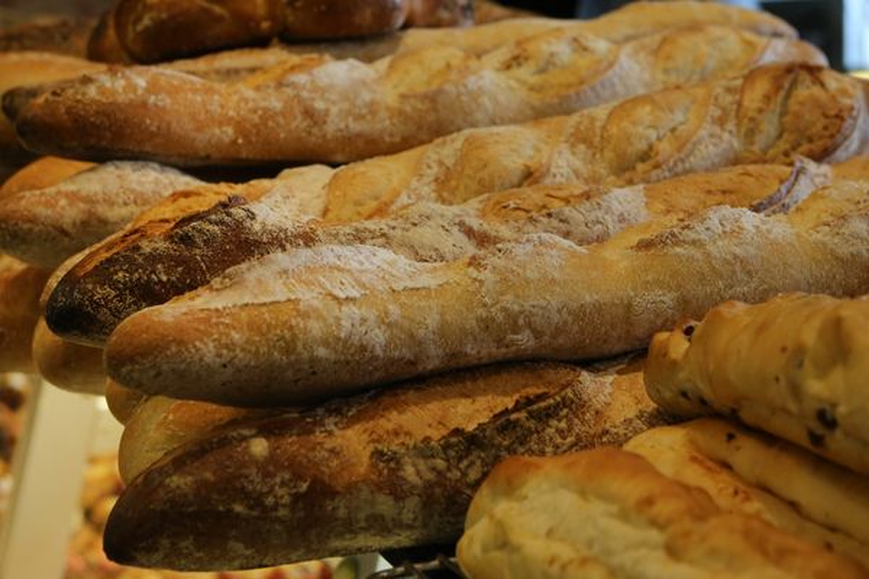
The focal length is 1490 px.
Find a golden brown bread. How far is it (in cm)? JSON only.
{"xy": [374, 96], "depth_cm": 85.9}
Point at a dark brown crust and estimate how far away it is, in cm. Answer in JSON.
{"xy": [348, 500], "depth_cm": 59.2}
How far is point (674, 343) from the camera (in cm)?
59.0
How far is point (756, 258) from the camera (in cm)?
65.8
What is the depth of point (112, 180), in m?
0.797
